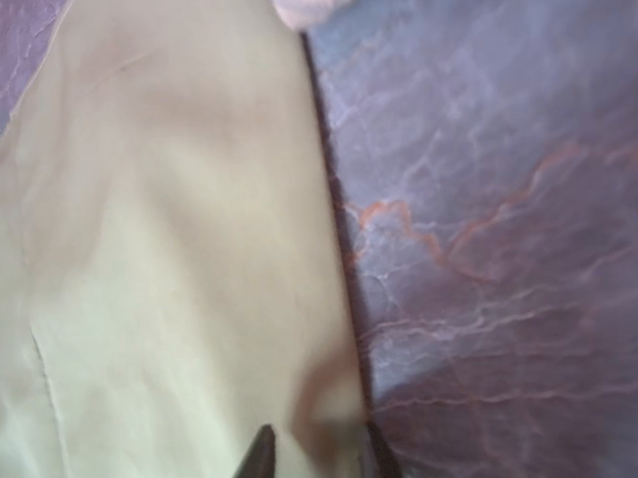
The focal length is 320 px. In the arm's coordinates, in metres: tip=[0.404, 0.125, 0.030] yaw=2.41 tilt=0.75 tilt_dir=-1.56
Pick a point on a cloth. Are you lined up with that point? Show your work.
Cloth: at (134, 263)
Where the gripper would land, going straight down: (329, 428)
Error right in the picture ~ -0.094 m
Error up in the picture ~ 0.054 m
Picture right, in the arm's axes = (cos(yaw), sin(yaw)) = (cos(2.41), sin(2.41)) = (-0.744, 0.668)
Picture up, in the arm's axes = (-sin(yaw), cos(yaw)) = (-0.668, -0.744)
Move = error right * picture right + error up * picture up = -0.094 * (-0.744, 0.668) + 0.054 * (-0.668, -0.744) = (0.034, -0.103) m
Target = tip + move = (0.404, 0.125) + (0.034, -0.103) = (0.438, 0.022) m
Length of the move = sqrt(0.034**2 + (-0.103)**2) = 0.108 m
Lined up (within 0.02 m)? 0.108 >= 0.02, so no
